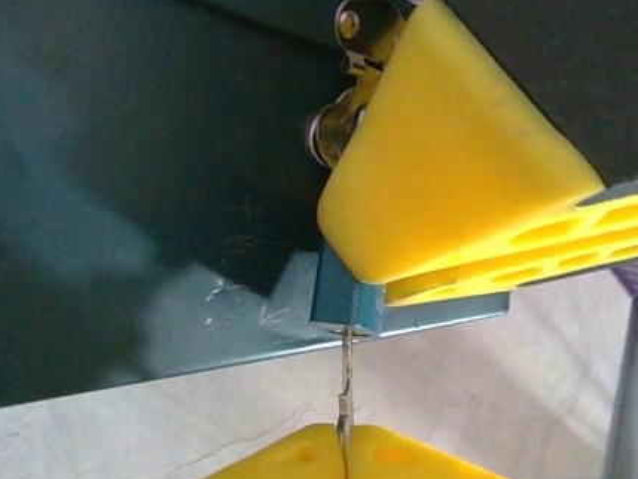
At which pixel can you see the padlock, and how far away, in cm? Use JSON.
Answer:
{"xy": [336, 302], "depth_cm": 9.8}

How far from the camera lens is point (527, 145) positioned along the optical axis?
0.067 meters

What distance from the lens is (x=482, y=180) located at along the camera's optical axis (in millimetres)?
72

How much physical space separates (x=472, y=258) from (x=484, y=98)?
24 mm

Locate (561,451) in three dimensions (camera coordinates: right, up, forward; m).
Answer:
(0.140, -0.122, 0.330)

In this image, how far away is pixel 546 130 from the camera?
0.066m

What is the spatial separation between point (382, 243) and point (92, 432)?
0.134 meters

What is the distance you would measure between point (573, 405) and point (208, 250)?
336 millimetres

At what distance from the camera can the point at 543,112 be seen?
0.066m

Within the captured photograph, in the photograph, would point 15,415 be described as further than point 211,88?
Yes

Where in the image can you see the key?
(347, 391)

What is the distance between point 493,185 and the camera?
71 millimetres

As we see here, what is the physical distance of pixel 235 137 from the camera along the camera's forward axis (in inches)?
4.05

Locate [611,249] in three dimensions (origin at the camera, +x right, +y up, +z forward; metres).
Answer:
(0.048, -0.002, 0.093)

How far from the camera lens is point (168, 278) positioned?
0.325ft

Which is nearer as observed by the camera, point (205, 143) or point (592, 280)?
point (205, 143)

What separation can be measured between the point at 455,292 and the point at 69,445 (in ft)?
0.427

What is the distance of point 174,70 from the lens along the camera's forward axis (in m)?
0.096

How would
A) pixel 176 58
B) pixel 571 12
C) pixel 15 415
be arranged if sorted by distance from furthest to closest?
1. pixel 15 415
2. pixel 176 58
3. pixel 571 12
